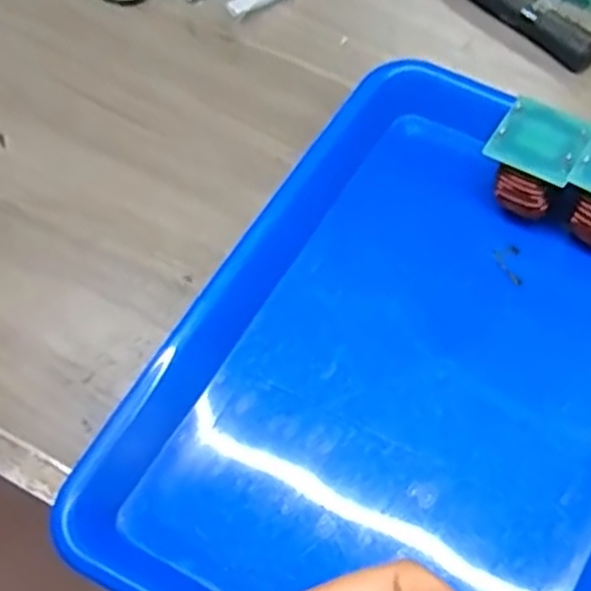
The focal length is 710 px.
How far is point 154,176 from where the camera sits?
471 millimetres

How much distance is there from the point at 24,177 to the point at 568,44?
342 millimetres

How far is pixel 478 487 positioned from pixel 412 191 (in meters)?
0.18

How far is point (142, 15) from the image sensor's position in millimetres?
550

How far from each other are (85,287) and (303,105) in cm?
17.6

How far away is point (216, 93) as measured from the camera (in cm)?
50.4

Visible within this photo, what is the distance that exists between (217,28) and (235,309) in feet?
0.73

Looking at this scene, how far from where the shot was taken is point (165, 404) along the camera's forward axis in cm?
37.6

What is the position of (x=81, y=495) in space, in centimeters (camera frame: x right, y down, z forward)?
(-9.7, 9.5, 34.8)

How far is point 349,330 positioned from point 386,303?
0.03 meters

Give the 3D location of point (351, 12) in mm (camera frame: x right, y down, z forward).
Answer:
(44, -185, 528)

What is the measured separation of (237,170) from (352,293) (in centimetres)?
12.0

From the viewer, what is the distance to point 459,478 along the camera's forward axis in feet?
1.10

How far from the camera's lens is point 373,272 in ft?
1.33

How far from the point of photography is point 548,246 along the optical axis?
0.40m

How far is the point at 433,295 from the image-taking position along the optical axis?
1.284 ft

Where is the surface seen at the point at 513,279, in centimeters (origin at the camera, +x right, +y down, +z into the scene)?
(12.1, -0.9, 38.9)

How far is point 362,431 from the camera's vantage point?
356 millimetres
